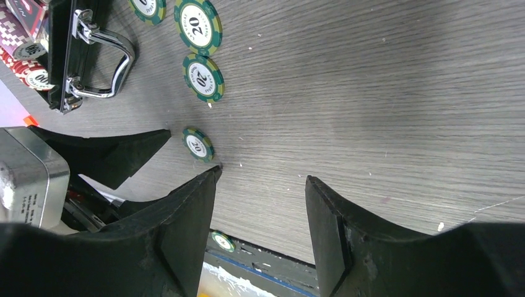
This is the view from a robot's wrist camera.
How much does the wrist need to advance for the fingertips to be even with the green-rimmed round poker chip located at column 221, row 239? Approximately 6 centimeters.
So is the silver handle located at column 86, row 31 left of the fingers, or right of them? Left, no doubt.
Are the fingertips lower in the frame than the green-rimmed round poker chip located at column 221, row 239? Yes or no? No.
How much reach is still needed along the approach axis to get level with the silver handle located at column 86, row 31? 11 centimeters from the fingertips.
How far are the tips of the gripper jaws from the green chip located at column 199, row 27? Something like 11 centimeters.
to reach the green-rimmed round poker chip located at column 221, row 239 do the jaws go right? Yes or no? No
